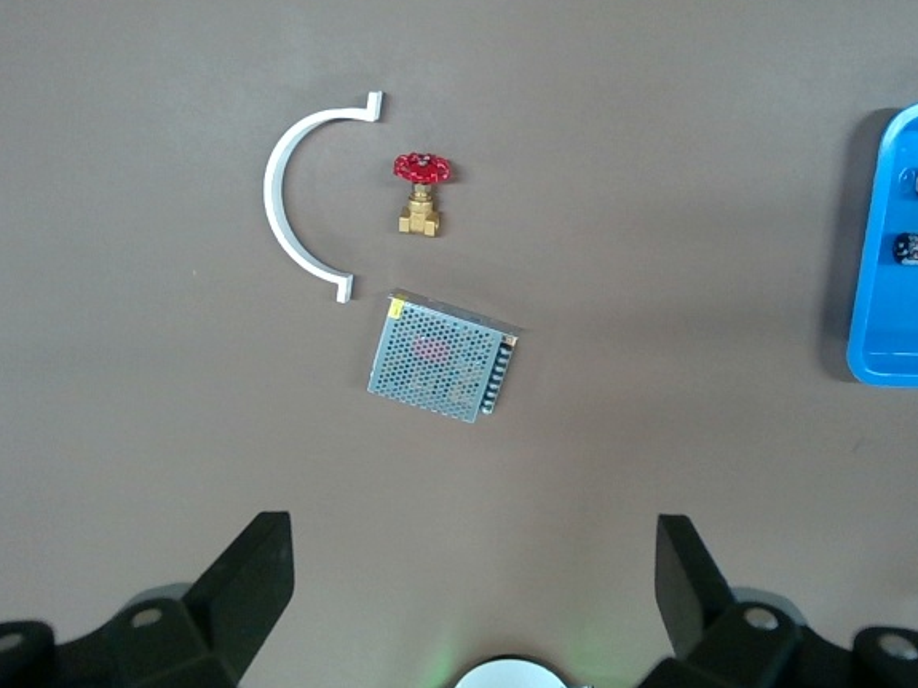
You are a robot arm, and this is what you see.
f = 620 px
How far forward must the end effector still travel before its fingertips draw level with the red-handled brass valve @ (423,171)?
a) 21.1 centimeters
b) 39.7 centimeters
b) 39.7 centimeters
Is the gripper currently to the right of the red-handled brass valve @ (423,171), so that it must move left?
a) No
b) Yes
b) Yes
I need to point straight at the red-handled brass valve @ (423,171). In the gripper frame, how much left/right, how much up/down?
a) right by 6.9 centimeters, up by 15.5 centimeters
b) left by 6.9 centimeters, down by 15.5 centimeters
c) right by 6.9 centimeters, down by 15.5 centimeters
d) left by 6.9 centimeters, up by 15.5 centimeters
d) left by 6.9 centimeters, up by 15.5 centimeters
